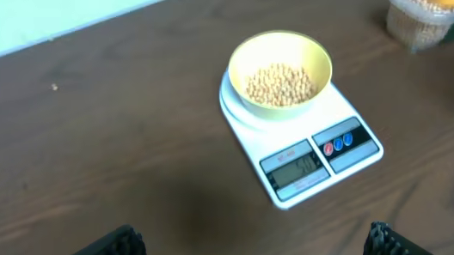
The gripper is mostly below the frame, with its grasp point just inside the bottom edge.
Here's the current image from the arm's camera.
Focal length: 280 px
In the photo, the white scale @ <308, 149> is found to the right of the gripper.
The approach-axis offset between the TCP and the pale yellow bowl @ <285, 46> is 30.9 centimetres.
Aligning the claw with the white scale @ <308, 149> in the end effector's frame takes 6.3 centimetres right and 8.2 centimetres down.
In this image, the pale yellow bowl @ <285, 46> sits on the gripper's right.
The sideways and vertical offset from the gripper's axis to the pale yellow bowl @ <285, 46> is 3.8 centimetres right and 2.7 centimetres up.
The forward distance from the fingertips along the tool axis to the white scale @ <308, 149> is 23.0 centimetres.
